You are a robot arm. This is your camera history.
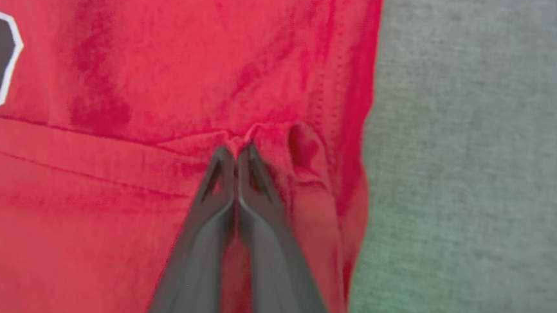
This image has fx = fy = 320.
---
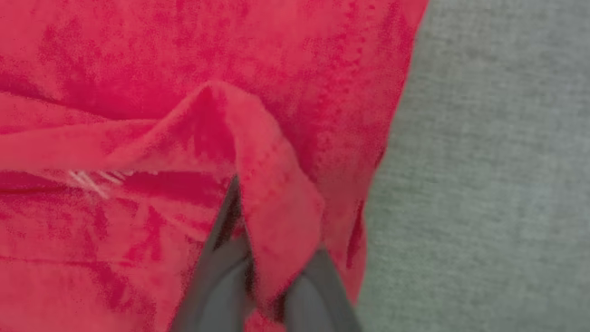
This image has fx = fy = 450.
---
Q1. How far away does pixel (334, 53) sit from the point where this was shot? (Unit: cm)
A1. 10.8 cm

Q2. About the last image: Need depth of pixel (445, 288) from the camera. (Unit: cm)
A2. 12.6 cm

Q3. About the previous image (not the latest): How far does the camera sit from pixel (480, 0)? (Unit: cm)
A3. 10.1 cm

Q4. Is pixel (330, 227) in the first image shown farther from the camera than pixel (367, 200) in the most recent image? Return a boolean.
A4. False

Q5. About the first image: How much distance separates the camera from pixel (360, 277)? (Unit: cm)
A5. 10.1 cm

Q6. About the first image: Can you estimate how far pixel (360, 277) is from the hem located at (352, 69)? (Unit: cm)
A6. 6.3 cm

